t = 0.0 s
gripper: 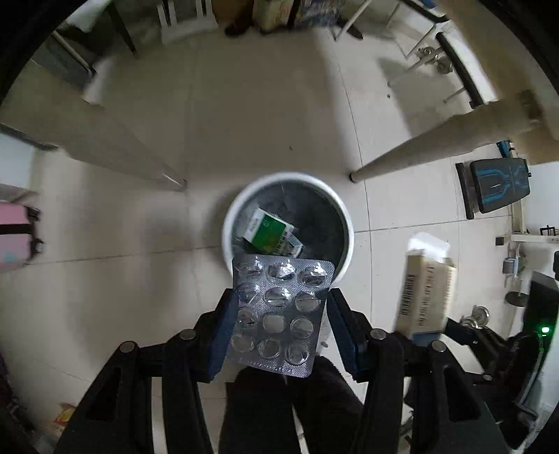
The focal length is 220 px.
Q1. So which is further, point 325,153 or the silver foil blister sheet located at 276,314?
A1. The more distant is point 325,153.

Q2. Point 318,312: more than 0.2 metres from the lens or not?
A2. No

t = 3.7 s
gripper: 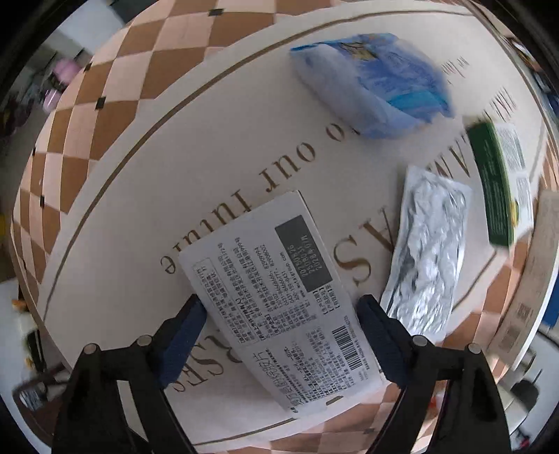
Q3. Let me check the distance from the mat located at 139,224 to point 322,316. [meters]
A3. Around 0.125 metres.

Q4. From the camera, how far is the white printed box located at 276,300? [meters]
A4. I'd say 0.101 metres.

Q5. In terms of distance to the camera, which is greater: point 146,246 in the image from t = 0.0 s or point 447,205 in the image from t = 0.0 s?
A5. Point 447,205 in the image from t = 0.0 s, by depth.

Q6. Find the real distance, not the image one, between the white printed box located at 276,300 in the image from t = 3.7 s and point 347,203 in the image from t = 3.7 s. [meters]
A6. Roughly 0.066 metres in a straight line.

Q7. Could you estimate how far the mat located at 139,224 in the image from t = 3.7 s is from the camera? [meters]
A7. Roughly 0.119 metres from the viewpoint.

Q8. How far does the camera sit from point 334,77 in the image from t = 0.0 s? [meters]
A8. I'd estimate 0.504 metres.

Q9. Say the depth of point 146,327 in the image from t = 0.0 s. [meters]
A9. I'd estimate 0.465 metres.

